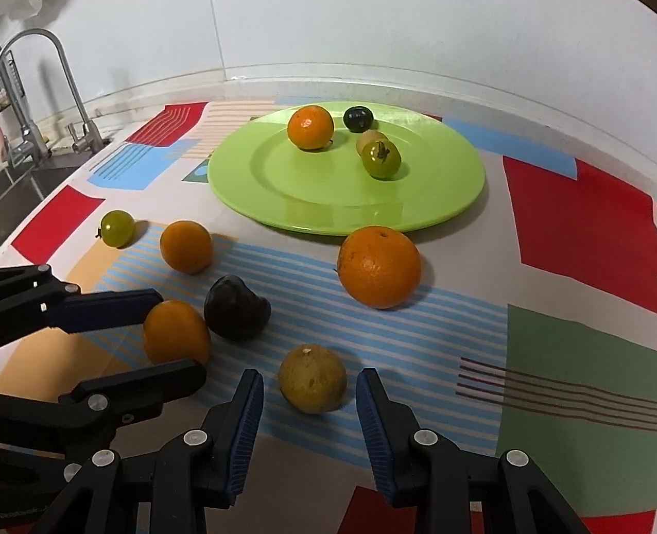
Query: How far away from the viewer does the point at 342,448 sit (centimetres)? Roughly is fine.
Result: About 11 cm.
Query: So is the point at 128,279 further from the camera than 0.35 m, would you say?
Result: No.
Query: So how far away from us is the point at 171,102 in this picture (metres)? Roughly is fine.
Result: About 0.38 m.
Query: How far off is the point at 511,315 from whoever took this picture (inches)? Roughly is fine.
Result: About 6 in.
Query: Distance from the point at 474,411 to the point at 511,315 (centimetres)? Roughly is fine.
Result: About 6 cm.
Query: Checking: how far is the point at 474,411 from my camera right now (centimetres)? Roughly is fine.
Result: About 12 cm.
